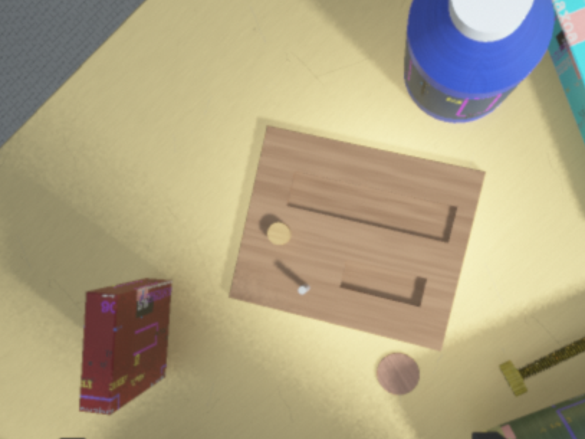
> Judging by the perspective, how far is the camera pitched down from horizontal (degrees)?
82 degrees
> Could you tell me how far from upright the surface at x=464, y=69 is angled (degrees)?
34 degrees
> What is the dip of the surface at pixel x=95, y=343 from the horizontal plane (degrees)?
0 degrees
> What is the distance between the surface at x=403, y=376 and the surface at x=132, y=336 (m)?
0.155 meters
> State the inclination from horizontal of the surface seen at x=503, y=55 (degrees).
56 degrees
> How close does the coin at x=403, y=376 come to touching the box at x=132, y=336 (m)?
0.127 meters
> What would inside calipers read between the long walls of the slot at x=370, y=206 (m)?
0.021 meters
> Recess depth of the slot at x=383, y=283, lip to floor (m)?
0.006 meters
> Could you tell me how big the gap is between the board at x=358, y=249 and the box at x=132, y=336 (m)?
0.037 meters
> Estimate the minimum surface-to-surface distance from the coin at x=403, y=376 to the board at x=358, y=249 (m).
0.008 meters
